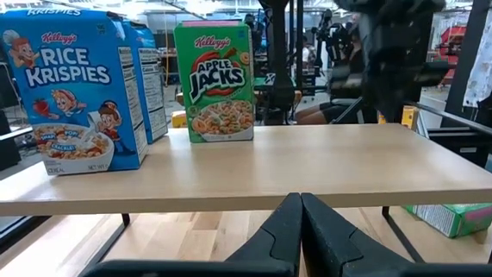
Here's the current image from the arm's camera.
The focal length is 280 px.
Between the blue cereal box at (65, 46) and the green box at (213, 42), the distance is 12 centimeters.
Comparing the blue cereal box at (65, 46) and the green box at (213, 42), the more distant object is the green box.
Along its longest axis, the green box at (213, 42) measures 12 centimeters.
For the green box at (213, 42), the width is 7 centimeters.
